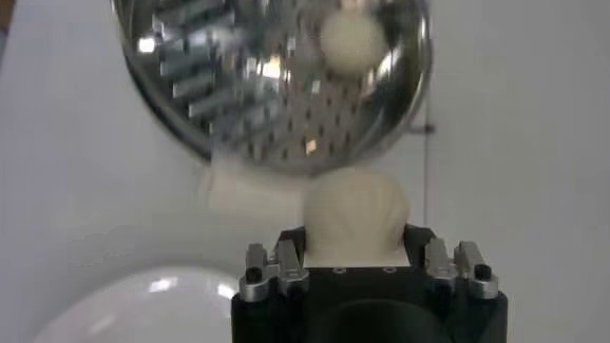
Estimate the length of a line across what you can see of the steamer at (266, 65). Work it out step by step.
Physical size ≈ 28.7 cm
Edges: (127, 65), (431, 65)
Apparent size = 431 - 127 = 304 px
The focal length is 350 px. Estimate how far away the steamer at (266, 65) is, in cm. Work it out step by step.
Distance = focal length · physical size / apparent size = 350 · 28.7 / 304 = 33.0 cm
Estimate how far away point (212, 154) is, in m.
0.32
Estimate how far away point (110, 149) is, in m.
0.43
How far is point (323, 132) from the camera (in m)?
0.39
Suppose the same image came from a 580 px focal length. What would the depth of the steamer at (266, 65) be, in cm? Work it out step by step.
Distance = focal length · physical size / apparent size = 580 · 28.7 / 304 = 54.8 cm
